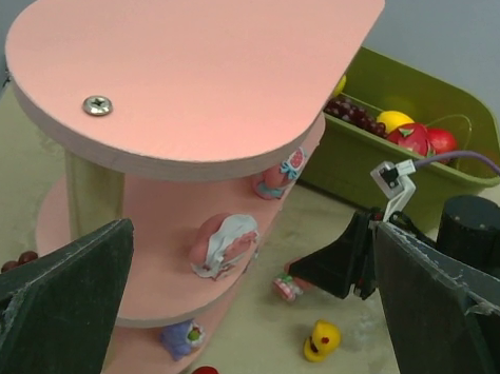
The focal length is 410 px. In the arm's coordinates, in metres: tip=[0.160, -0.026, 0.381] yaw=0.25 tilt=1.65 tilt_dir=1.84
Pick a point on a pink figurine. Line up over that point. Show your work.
Pink figurine: at (228, 235)
Where the gripper would land: (239, 254)
Error right in the picture ≈ 0.010 m, after correcting for the viewing angle (in raw pixels, the point is left of the landing spot)
Error up in the picture ≈ 0.085 m
Picture right, in the arm's axes = (cos(yaw), sin(yaw)) = (cos(0.25), sin(0.25)) = (0.969, 0.247)
Picture up, in the arm's axes = (-sin(yaw), cos(yaw)) = (-0.247, 0.969)
Move = error right · picture right + error up · picture up = 0.010 · (0.969, 0.247) + 0.085 · (-0.247, 0.969) = (-0.011, 0.085) m
Goal = tip + move = (0.160, -0.026) + (-0.011, 0.085) = (0.149, 0.059) m
Distance to move = √((-0.011)² + 0.085²) = 0.086 m
Lined up before moving (within 0.02 m)? 0.086 ≥ 0.02, so no
